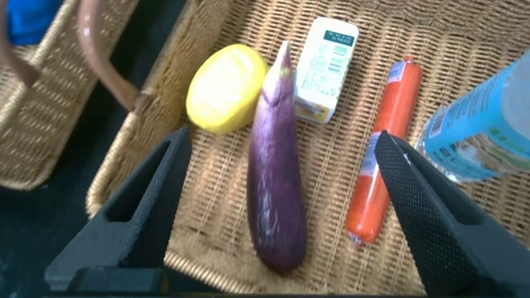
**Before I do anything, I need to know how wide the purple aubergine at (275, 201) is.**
37 millimetres

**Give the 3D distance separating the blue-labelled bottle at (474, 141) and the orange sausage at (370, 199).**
81 millimetres

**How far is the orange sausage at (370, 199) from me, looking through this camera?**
218 millimetres

